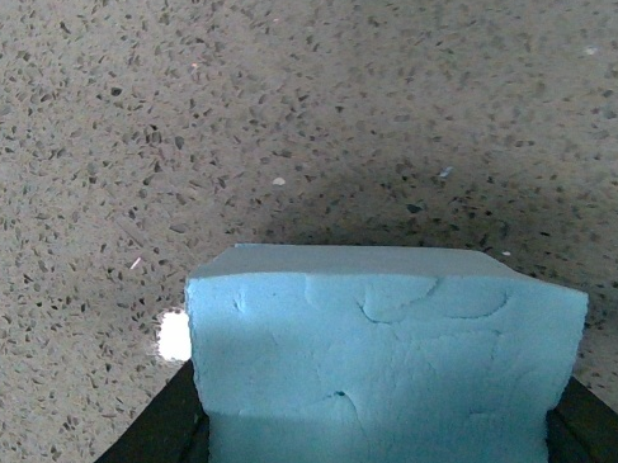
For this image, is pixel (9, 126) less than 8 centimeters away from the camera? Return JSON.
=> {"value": false}
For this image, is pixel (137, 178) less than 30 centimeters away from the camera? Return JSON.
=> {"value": true}
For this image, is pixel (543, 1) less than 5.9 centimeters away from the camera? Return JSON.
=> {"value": false}
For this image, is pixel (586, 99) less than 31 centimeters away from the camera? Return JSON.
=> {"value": true}
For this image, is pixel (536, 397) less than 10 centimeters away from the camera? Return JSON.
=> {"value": true}
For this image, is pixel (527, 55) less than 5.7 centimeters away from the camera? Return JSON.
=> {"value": false}
